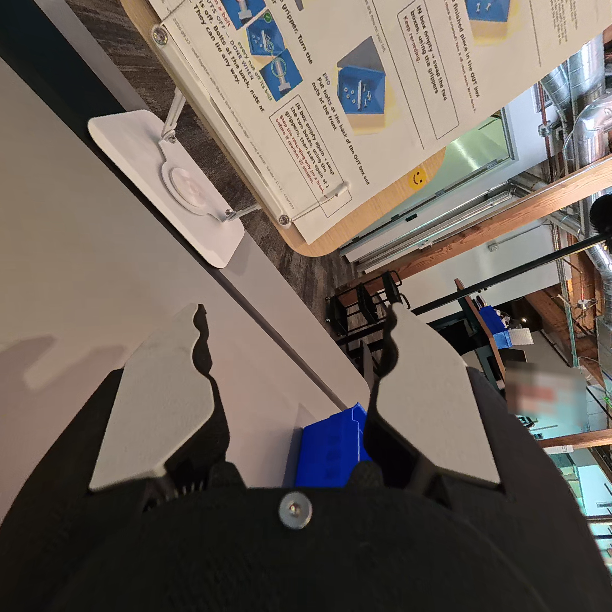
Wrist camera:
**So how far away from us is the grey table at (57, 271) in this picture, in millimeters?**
I'd say 230 mm.

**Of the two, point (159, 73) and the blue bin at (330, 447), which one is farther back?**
Point (159, 73) is more distant.

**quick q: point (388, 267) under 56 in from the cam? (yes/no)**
No.

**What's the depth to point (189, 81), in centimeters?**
Around 26.9 cm.

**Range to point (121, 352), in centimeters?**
Maybe 24.8 cm.

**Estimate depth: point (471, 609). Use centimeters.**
Roughly 3.9 cm from the viewpoint.

